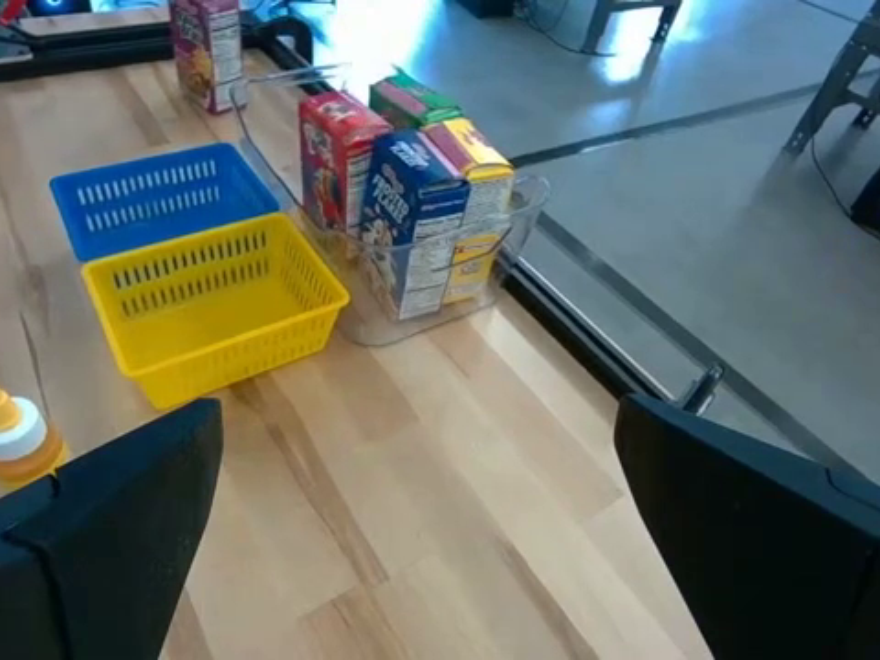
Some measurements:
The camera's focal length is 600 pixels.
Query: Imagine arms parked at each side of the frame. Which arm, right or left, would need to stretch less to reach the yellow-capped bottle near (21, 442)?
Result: left
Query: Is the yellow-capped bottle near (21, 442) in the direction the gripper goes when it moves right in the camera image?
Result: no
